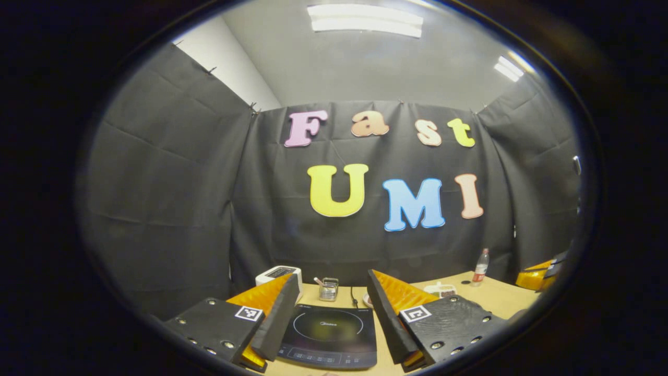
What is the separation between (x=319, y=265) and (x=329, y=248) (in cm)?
12.7

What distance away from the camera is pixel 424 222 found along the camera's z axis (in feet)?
2.770

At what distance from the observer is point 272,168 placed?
3.400 ft

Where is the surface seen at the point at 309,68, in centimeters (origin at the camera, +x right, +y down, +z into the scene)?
(-36.6, -205.8, 180.8)

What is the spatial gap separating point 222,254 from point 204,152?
28.32 inches

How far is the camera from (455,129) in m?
0.978

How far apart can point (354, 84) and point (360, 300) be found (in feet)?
9.468

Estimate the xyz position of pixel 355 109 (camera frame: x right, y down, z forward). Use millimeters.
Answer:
(164, -720, 1150)

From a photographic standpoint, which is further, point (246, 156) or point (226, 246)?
point (246, 156)

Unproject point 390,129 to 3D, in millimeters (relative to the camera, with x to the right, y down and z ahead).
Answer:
(392, -481, 1038)

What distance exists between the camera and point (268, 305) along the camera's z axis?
0.083 meters

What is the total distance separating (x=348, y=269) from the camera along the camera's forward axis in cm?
83.3

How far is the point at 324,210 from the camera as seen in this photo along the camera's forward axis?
0.915 meters

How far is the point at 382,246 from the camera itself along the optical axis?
2.770 ft

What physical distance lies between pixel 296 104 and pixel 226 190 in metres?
2.481

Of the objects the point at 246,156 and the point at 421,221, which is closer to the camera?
the point at 421,221

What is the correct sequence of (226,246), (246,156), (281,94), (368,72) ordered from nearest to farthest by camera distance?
(226,246) < (246,156) < (368,72) < (281,94)

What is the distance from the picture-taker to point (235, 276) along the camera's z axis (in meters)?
0.841

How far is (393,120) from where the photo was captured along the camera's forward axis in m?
1.066

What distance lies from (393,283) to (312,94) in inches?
118.97

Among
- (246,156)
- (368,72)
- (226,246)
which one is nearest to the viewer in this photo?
(226,246)

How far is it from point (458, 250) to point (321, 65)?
2.831 metres

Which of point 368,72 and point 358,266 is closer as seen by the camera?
point 358,266
